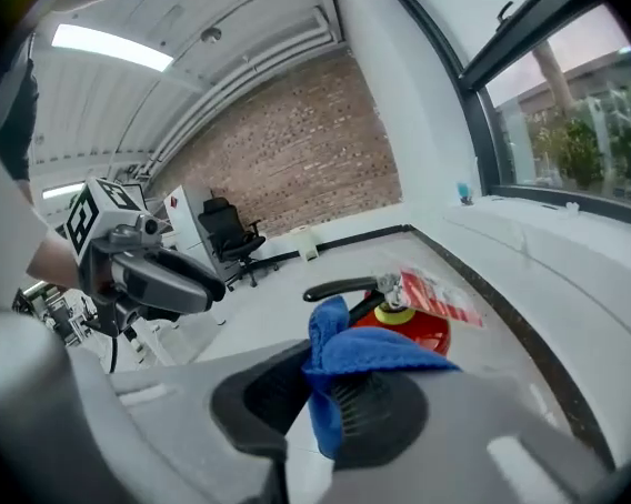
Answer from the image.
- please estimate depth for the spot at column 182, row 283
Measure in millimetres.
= 121
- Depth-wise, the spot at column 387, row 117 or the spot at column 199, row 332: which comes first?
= spot at column 199, row 332
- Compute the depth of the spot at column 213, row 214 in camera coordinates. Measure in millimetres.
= 1965
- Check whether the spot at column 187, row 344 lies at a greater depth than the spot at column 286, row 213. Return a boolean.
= false
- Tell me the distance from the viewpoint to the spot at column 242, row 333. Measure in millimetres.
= 984
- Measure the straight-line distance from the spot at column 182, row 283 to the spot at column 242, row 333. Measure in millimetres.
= 1063
